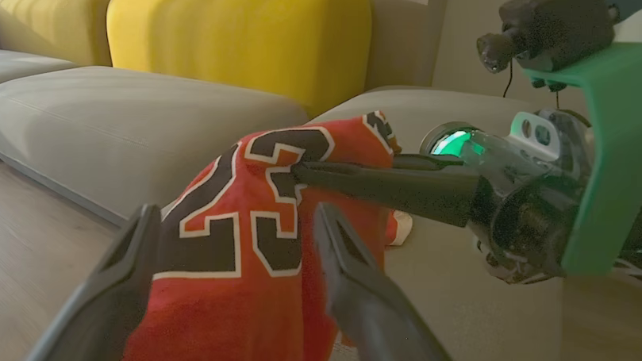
Q: Which is nearer to us in this shot, the hanging jersey at (x=235, y=323) or the surface at (x=217, y=99)?
A: Of the hanging jersey at (x=235, y=323) and the surface at (x=217, y=99), nearest the camera position is the hanging jersey at (x=235, y=323).
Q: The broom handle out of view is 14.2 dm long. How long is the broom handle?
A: 14.2 dm
Q: The surface at (x=378, y=86) — depth? Use m. A rough figure will do.
A: Seen from the camera, the surface at (x=378, y=86) lies at a depth of 1.36 meters.
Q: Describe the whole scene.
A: A red jersey with a black, white-edged number 23 is held up by a dark gripper in front of a grey sofa with yellow back cushions. Another robot gripper with a green bracket reaches in from the right, and two dark gripper fingers are in the foreground. A wood-look floor shows at the lower left.
Q: The surface at (x=255, y=70) to the hanging jersey at (x=235, y=323), how far? Use m. A rough figure will do.
A: The segment joining the surface at (x=255, y=70) and the hanging jersey at (x=235, y=323) has a length of 1.21 meters.
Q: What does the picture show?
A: Robot grippers handling a red number 23 jersey beside a grey and yellow sofa.
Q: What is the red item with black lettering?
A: A number 23 sports jersey
Q: does the camera sit more than 4 meters from the surface at (x=426, y=78)
(yes/no)
A: No.
